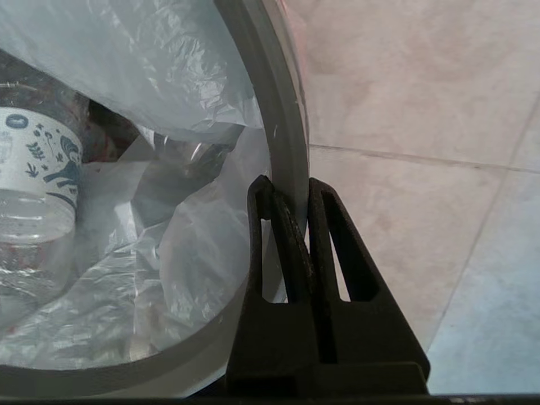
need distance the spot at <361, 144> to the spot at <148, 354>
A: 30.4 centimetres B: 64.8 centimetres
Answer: A: 30.4 centimetres
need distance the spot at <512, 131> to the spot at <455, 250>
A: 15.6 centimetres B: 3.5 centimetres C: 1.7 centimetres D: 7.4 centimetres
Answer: A: 15.6 centimetres
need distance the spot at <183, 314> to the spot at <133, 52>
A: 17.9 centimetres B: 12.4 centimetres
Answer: B: 12.4 centimetres
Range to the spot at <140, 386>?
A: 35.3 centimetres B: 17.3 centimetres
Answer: B: 17.3 centimetres
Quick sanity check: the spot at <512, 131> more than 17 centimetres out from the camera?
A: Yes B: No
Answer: A: Yes
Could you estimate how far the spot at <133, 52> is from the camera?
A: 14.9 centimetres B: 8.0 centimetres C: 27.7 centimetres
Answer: A: 14.9 centimetres
